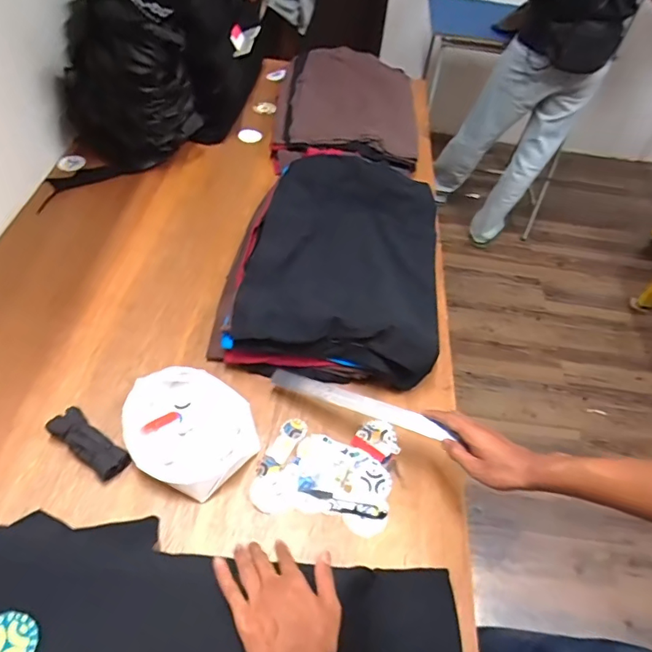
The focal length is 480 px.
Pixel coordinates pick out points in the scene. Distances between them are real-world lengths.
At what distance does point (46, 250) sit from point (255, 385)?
505mm

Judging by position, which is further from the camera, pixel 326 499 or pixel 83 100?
pixel 83 100

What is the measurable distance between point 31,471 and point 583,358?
1.92 metres

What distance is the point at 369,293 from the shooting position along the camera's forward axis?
2.684ft

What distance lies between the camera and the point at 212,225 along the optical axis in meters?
1.00

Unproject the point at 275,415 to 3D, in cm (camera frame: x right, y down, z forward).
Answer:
(-8.0, 14.4, 76.2)

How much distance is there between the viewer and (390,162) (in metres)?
1.11

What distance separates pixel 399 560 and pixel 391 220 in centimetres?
63.2

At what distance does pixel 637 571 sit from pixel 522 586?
37.7 cm

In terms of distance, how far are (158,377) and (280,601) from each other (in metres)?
0.38

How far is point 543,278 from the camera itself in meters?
2.21

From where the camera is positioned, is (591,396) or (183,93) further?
(591,396)

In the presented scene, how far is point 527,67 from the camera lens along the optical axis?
166.3 centimetres

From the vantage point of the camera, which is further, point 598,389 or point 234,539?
point 598,389

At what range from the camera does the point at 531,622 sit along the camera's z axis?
1.32 meters

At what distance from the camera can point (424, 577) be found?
2.092 ft

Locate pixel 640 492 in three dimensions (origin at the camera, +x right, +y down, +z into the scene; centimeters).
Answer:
(33.2, 17.6, 50.2)

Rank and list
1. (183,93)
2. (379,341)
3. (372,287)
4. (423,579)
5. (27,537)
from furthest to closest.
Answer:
(183,93), (372,287), (379,341), (423,579), (27,537)

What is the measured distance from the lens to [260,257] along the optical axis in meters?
0.85

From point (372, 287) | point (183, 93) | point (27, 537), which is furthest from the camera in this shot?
point (183, 93)

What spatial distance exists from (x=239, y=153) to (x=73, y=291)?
21.35 inches

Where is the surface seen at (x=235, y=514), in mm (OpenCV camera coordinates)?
(-127, 265, 668)

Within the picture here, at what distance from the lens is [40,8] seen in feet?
4.01
